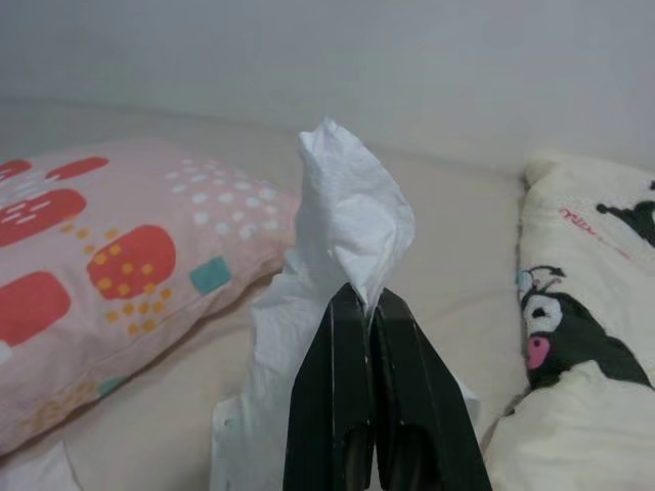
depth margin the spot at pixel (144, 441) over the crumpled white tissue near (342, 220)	265 millimeters
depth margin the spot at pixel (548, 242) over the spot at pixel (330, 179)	506 millimeters
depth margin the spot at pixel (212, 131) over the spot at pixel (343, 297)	762 millimeters
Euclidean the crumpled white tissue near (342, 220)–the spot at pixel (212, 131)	816 millimeters
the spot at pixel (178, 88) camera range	849 millimeters
